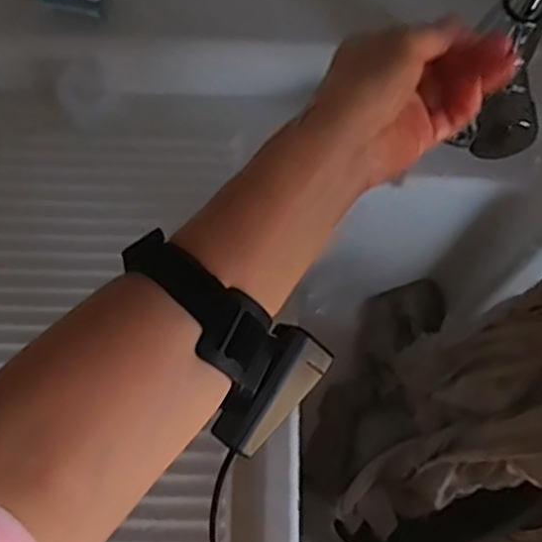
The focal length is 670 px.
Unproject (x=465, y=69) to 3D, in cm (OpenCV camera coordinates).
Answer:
(10.0, -10.4, 37.3)

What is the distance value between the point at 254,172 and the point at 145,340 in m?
0.10

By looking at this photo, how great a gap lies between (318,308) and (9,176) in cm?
31.3

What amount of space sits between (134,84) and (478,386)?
345 millimetres

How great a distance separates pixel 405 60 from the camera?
341 mm

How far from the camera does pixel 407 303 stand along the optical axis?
0.67 metres

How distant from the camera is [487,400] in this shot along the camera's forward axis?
42.1 cm

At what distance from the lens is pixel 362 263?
25.91 inches

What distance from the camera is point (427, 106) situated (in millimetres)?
388

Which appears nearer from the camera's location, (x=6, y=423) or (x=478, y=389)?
(x=6, y=423)

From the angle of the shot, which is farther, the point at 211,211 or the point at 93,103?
the point at 93,103

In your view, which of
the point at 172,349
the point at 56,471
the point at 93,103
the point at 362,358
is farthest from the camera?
the point at 362,358

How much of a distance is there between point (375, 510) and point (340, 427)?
84 millimetres

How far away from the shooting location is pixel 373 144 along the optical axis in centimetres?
33.7

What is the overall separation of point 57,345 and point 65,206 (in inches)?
11.02

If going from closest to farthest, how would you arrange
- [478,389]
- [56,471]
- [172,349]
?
[56,471]
[172,349]
[478,389]

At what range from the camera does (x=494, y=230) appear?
22.46 inches

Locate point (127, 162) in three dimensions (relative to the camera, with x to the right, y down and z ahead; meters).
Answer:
(-0.116, -0.086, 0.545)

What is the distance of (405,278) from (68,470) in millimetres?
462

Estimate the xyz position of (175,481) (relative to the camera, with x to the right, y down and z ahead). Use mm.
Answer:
(-65, 143, 444)

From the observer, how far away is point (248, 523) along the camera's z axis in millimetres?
425

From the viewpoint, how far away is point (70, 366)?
0.26 metres
